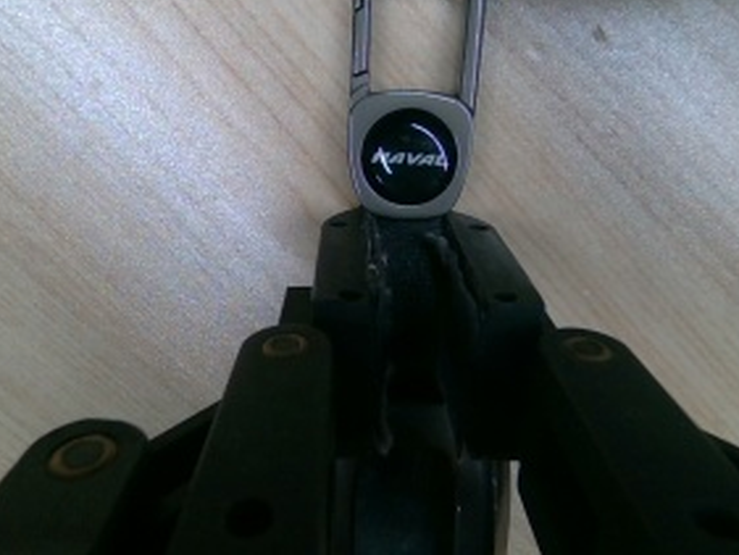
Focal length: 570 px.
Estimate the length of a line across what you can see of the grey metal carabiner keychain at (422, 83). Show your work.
Real size ≈ 2.1 cm
Edge pixels: (350, 81), (473, 86)
Apparent size = √((473 − 350)² + (86 − 81)²) = 123 px
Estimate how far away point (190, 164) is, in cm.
10.4
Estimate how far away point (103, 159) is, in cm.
10.4
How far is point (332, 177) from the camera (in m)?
0.10
